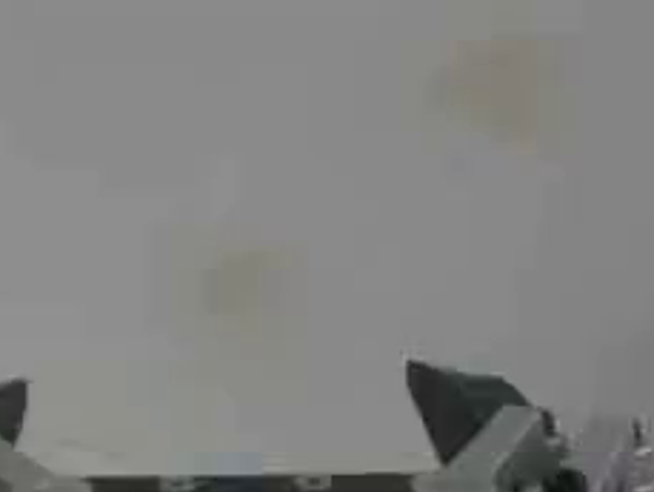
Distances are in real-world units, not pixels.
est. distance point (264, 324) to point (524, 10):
10.8 inches
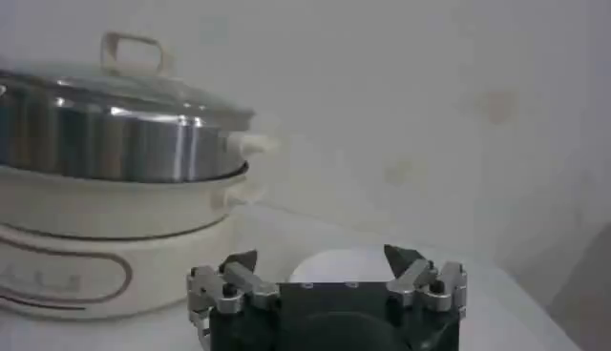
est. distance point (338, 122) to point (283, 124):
4.5 inches
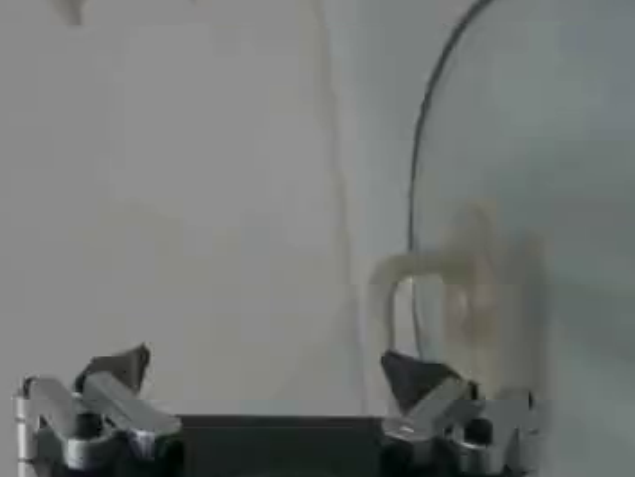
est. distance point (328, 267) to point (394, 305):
4.9 inches
